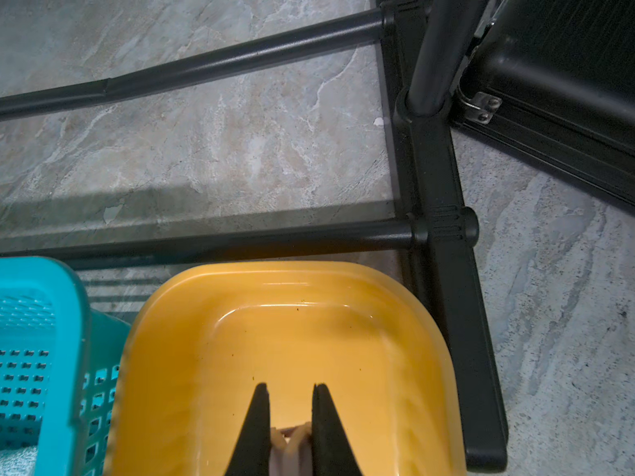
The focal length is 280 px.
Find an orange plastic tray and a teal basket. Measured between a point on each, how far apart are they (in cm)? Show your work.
Orange plastic tray: pixel (293, 325), depth ≈ 19.5 cm
Teal basket: pixel (3, 352), depth ≈ 23.1 cm
Difference in the image plane ≈ 24.4 cm
Depth difference = 23.1 - 19.5 = 3.6 cm
Straight-line distance = sqrt(difference in the image plane^2 + depth difference^2) = sqrt(24.4^2 + 3.6^2) = 24.7 cm
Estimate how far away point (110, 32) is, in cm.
31.2
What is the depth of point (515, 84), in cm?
15.0
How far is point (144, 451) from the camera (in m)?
0.147
